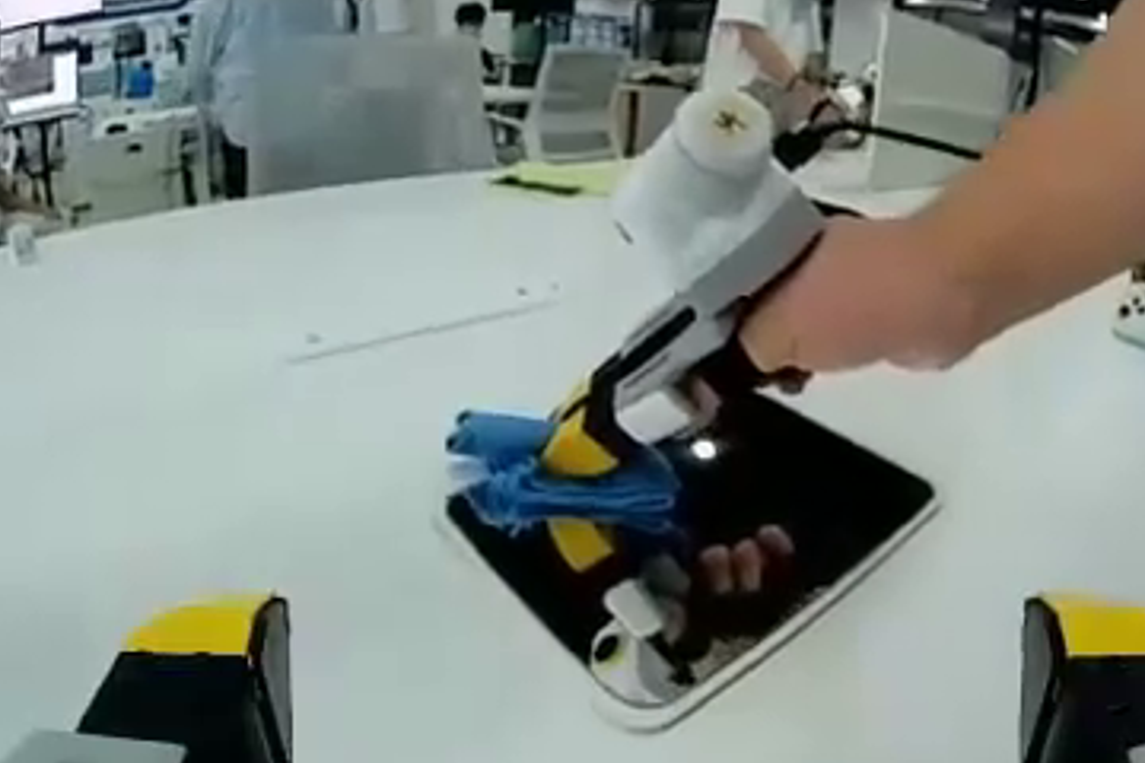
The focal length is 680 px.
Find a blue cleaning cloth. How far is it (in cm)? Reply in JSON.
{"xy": [516, 494], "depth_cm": 32.1}
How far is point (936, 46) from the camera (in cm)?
126.0
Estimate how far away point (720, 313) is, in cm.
27.2
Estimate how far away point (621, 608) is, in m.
0.270
